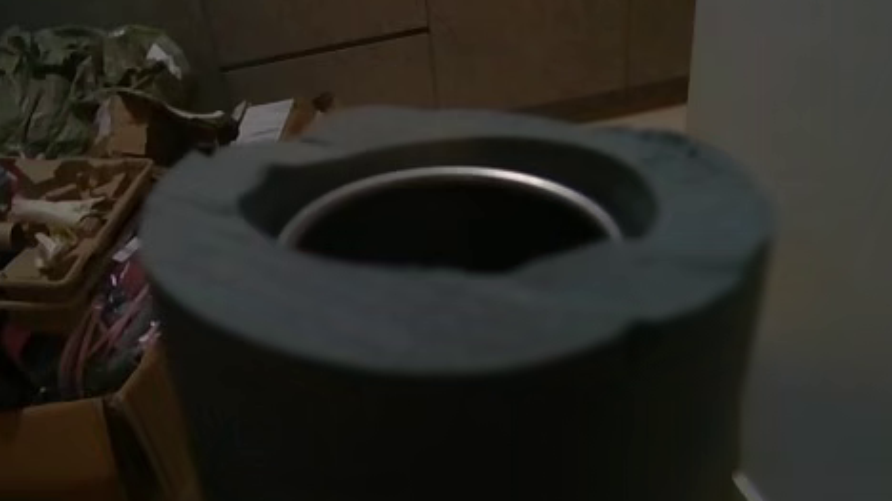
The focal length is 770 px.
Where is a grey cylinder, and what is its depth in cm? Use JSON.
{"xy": [456, 334], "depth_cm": 5.4}
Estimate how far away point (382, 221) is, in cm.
8.1
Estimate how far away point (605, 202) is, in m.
0.076
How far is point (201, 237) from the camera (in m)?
0.065
